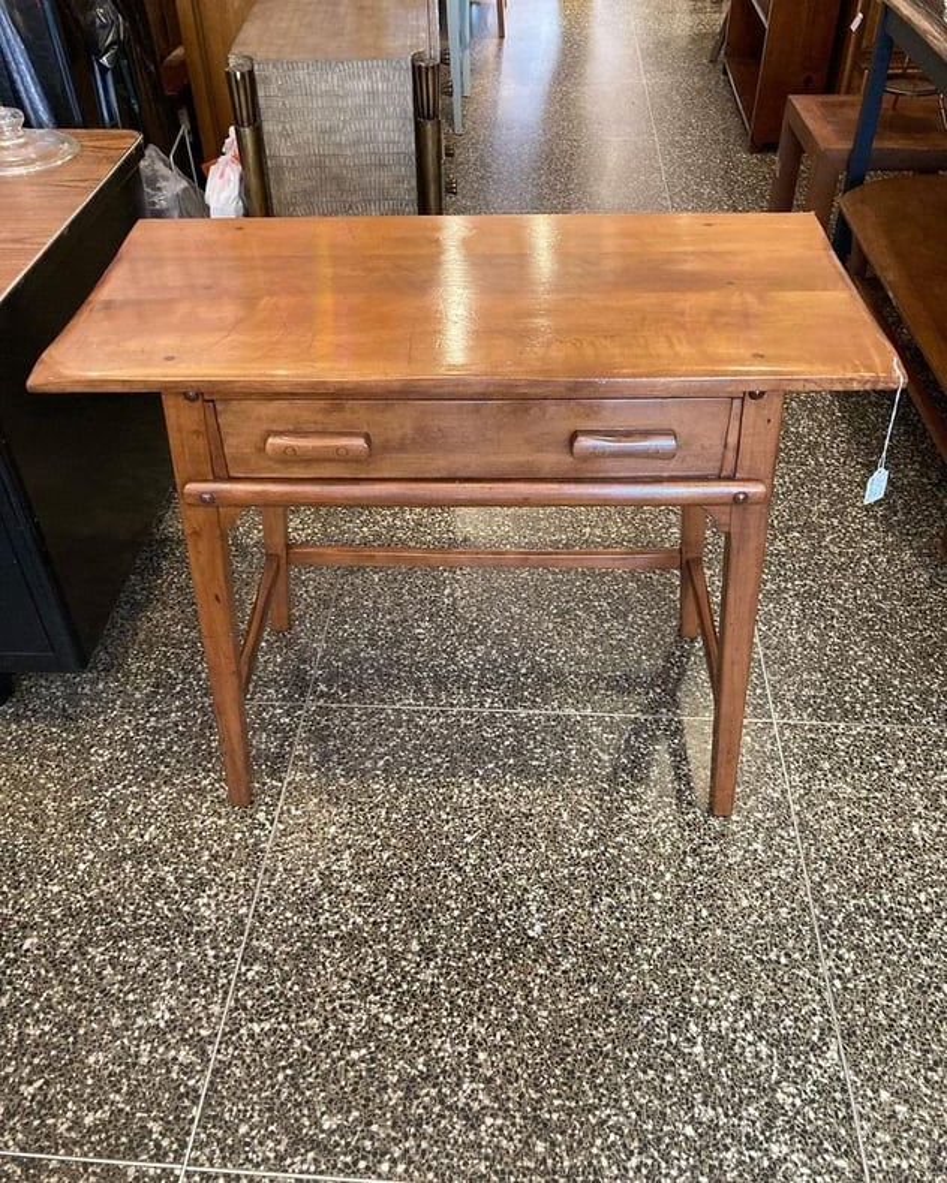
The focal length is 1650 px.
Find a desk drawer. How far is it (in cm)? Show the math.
Position in the image: (478, 439)
Endpoints: (222, 439), (734, 439)
Size in pixels = 734 - 222 = 512 px
Real size ≈ 60.6 cm
Distance = focal length * real size / size in pixels = 1650 * 60.6 / 512 = 195.3 cm
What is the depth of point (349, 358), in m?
1.902
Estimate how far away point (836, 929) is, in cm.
221.0
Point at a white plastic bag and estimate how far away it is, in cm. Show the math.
Position in the image: (225, 181)
Endpoints: (224, 216), (231, 128)
Size in pixels = sqrt((231 - 224)^2 + (216 - 128)^2) = 88 px
Real size ≈ 18.5 cm
Distance = focal length * real size / size in pixels = 1650 * 18.5 / 88 = 346.9 cm
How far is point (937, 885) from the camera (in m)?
2.262
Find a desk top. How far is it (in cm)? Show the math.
Position in the image: (474, 310)
Endpoints: (66, 328), (863, 310)
Size in pixels = sqrt((863 - 66)^2 + (328 - 310)^2) = 797 px
Real size ≈ 96.3 cm
Distance = focal length * real size / size in pixels = 1650 * 96.3 / 797 = 199.4 cm
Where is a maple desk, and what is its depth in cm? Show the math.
Position in the image: (475, 394)
Endpoints: (38, 388), (889, 382)
Size in pixels = sqrt((889 - 38)^2 + (388 - 382)^2) = 851 px
Real size ≈ 102.1 cm
Distance = focal length * real size / size in pixels = 1650 * 102.1 / 851 = 198.0 cm
